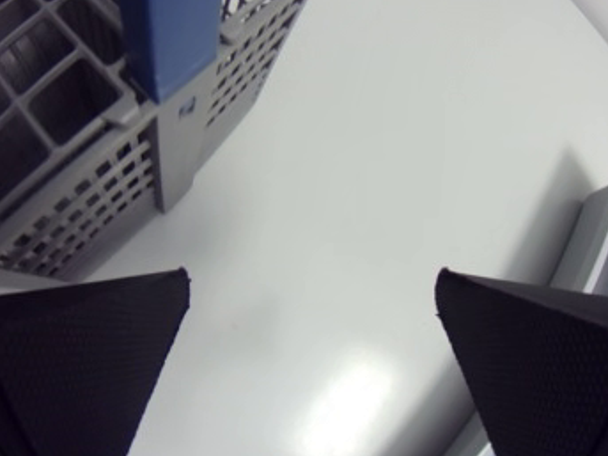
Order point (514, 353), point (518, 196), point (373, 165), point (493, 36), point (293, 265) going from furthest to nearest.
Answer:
point (493, 36) → point (518, 196) → point (373, 165) → point (293, 265) → point (514, 353)

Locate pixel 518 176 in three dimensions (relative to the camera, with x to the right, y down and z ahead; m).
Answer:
(0.160, -0.035, 0.270)

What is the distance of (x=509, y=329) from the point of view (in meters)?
0.071

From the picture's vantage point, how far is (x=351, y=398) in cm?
20.1

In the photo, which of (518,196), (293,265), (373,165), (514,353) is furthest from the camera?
(518,196)

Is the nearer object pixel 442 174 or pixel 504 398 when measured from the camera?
pixel 504 398

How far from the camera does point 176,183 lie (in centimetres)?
15.6

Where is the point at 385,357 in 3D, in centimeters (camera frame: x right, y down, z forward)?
(4.4, 7.2, 21.1)

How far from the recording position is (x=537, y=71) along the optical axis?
0.308 m

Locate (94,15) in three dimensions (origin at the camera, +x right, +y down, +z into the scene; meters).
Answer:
(-0.051, -0.049, 0.078)

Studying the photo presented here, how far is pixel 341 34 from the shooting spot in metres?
0.244

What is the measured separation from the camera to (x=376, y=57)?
0.816ft

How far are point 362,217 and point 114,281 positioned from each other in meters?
0.163

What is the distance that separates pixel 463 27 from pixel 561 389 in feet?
1.034

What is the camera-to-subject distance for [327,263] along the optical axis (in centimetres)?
21.1

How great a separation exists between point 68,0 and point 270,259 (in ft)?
0.497

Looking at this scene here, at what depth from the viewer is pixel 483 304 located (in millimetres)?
81

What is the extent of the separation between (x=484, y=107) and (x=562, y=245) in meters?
0.128

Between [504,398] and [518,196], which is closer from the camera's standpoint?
[504,398]

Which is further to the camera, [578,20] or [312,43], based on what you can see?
[578,20]

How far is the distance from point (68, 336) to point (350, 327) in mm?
170

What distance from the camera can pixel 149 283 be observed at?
0.083 metres

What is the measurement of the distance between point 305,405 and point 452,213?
14.5cm
